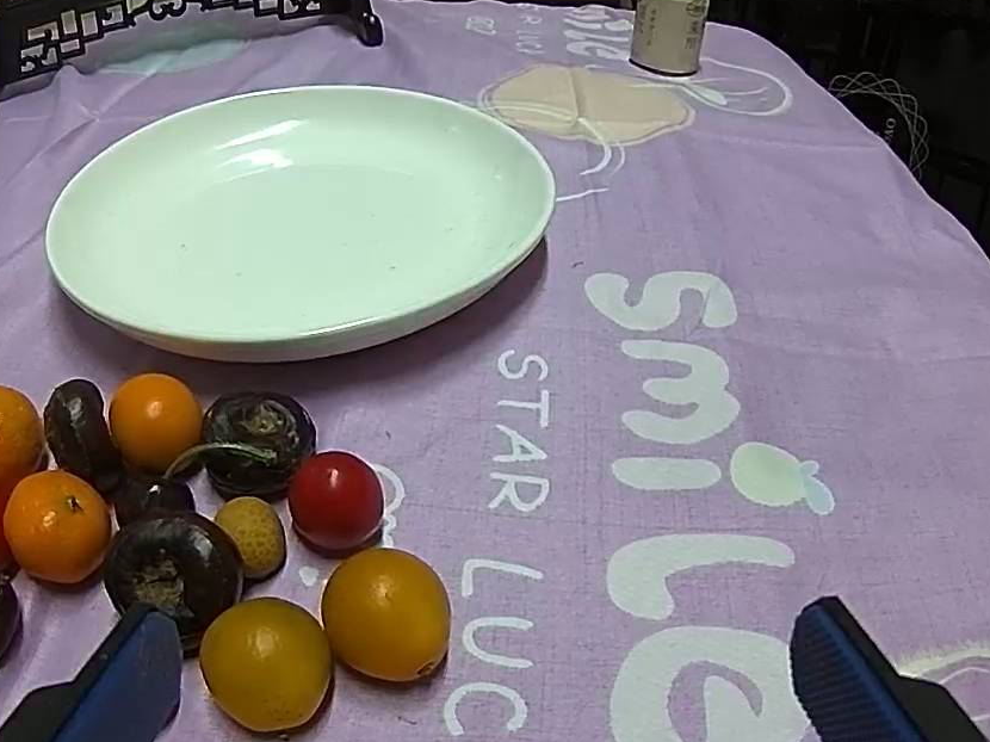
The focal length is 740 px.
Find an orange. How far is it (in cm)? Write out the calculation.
Pixel: (383, 601)
Edges: (321, 614), (450, 614)
Apparent span = 450 - 321 = 129 px
Real span ≈ 3.5 cm
Depth = focal length * real span / apparent span = 740 * 3.5 / 129 = 20.1 cm
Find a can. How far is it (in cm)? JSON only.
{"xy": [668, 31], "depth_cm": 57.7}
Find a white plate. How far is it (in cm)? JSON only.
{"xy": [284, 224], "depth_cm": 36.2}
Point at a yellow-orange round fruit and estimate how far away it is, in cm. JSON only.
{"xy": [264, 655], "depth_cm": 17.4}
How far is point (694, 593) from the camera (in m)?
0.226
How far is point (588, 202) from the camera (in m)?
0.408
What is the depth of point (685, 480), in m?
0.262
